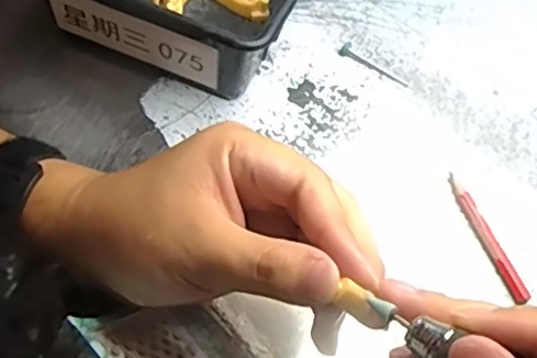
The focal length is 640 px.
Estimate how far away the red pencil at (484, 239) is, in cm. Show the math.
Edge pixels: (449, 174), (525, 304)
Physical span across the line of sight ≈ 8.1 cm
Span in pixels = √((525 − 449)² + (304 − 174)²) = 151 px
Depth = focal length × physical span ÷ span in pixels = 640 × 8.1 ÷ 151 = 34.3 cm
